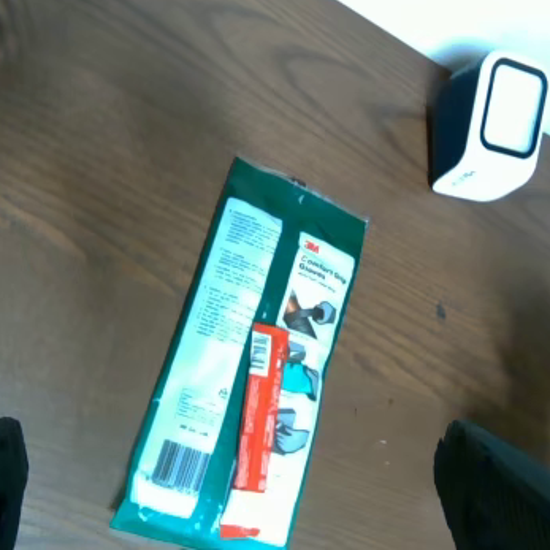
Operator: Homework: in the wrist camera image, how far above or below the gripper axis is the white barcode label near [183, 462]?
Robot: down by 215 mm
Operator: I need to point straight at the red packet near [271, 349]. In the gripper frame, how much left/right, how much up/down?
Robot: right by 35 mm / down by 166 mm
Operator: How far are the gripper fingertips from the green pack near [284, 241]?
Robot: 347 mm
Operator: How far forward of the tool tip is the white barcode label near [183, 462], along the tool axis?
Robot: 197 mm
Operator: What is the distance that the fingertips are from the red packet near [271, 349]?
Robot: 314 mm
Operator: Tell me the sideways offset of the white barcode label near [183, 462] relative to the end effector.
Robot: left by 32 mm
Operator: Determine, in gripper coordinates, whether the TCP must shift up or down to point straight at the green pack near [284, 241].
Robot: down
